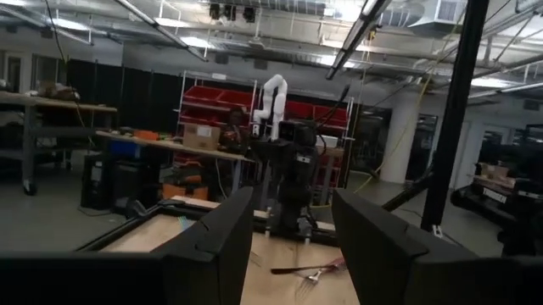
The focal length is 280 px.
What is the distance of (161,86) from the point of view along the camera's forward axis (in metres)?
4.341

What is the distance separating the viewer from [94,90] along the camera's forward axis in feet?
14.213

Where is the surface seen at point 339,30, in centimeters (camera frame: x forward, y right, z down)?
(410.4, 99.7, -187.9)

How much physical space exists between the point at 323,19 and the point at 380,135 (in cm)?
216.0

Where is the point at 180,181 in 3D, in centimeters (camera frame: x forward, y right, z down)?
(260.7, -88.4, 25.4)

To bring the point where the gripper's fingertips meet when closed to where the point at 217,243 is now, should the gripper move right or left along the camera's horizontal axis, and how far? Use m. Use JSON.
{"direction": "left", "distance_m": 0.023}

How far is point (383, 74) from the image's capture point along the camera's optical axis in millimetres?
4784

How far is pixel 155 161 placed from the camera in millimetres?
3023

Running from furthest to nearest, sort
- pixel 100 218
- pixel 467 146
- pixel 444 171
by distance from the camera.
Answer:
pixel 467 146, pixel 100 218, pixel 444 171

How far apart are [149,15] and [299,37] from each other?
7.614 ft

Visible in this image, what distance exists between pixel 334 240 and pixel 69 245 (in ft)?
7.045

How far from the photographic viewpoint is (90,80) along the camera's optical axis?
433.6cm

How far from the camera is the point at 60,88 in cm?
335.0

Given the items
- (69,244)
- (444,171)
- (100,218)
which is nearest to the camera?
(444,171)

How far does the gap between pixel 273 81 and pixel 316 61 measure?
2.435m

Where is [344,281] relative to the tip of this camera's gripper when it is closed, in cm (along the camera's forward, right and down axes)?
(45.4, 13.7, 24.3)

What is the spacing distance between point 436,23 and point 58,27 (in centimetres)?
579.2

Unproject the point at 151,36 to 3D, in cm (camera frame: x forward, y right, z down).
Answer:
(481.4, -215.3, -209.0)

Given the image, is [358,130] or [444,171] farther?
[358,130]

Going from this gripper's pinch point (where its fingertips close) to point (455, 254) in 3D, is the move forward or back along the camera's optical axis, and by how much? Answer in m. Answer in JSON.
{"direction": "back", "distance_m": 0.051}

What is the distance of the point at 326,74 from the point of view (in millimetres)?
4892

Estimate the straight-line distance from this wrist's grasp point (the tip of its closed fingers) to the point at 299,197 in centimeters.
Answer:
62.3

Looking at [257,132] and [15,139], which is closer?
[257,132]

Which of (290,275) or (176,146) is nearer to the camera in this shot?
(290,275)

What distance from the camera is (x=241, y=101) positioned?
3.979 meters

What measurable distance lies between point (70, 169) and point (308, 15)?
153.33 inches

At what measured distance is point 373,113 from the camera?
4798mm
